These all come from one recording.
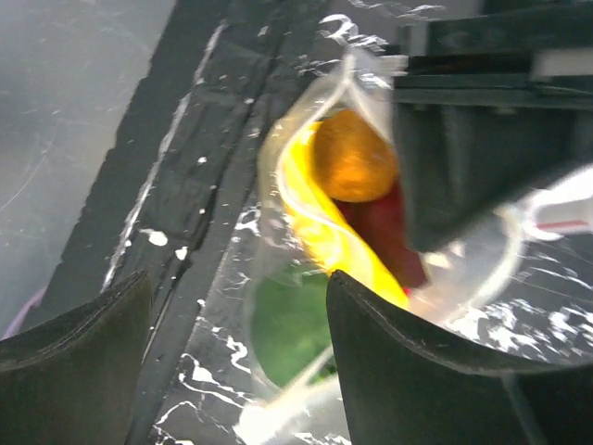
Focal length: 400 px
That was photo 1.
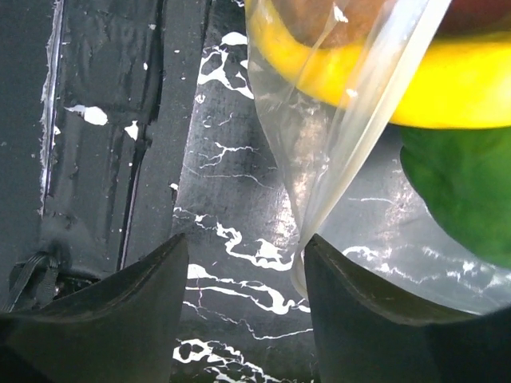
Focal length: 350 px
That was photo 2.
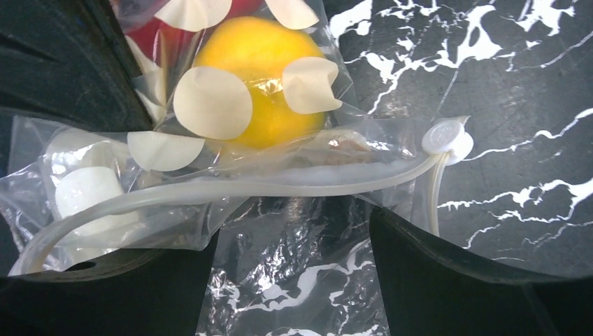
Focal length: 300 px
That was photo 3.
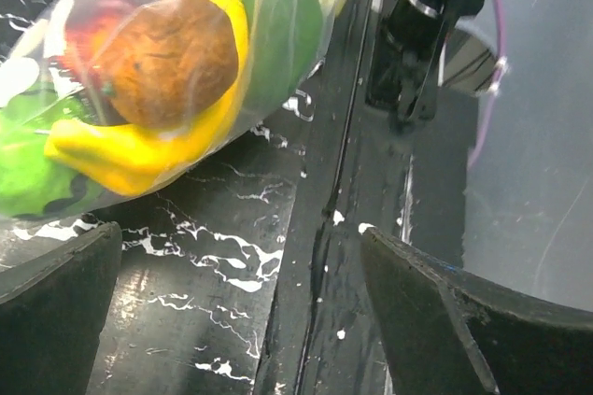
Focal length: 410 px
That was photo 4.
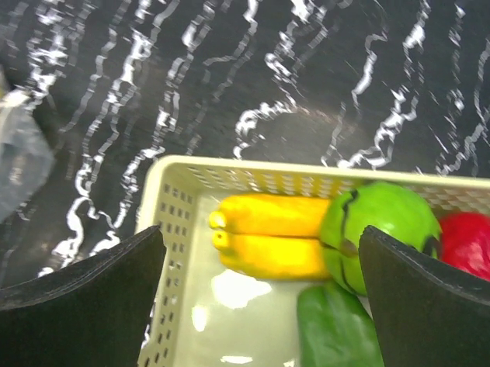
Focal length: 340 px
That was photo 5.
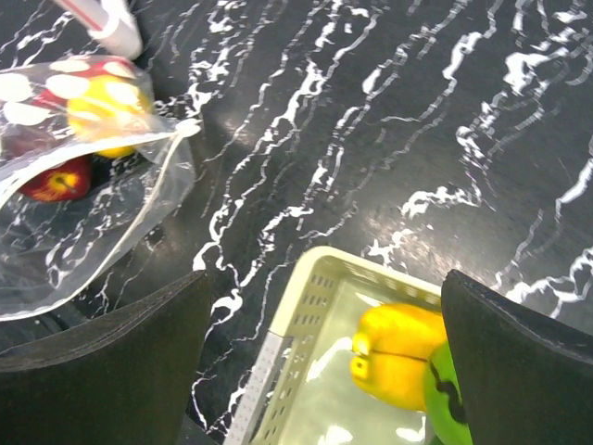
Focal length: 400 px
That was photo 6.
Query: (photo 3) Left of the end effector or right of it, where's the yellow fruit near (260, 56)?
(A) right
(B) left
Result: B
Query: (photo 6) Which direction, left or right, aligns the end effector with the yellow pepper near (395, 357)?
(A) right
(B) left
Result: A
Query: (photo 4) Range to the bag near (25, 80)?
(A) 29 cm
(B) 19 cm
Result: B
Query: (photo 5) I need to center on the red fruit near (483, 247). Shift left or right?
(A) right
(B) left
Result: A
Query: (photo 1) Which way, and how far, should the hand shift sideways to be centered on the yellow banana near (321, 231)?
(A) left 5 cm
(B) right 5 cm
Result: B
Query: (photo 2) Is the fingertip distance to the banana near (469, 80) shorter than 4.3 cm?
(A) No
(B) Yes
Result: A
